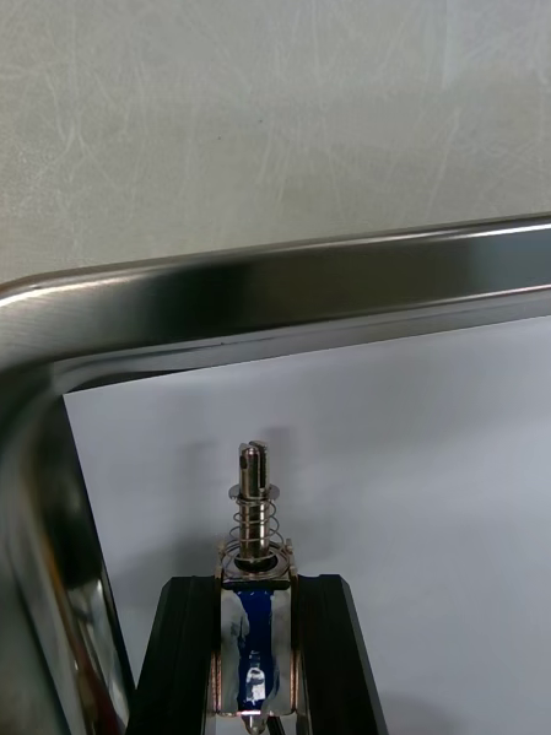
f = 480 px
spatial distance the spot at [415, 652] to the shiny rectangular metal tray at [295, 275]:
11 cm
spatial distance the spot at [347, 547] to the spot at [129, 506]:
5 cm
spatial distance the spot at [21, 652] to the spot at [151, 341]:
7 cm
spatial distance the spot at [274, 119] to the spot at [176, 268]:
4 cm
lens-to-shiny rectangular metal tray at [295, 275] distance:
7 cm
distance camera to the spot at [415, 652]:
13 cm
the spot at [176, 268] z-depth:
6 cm
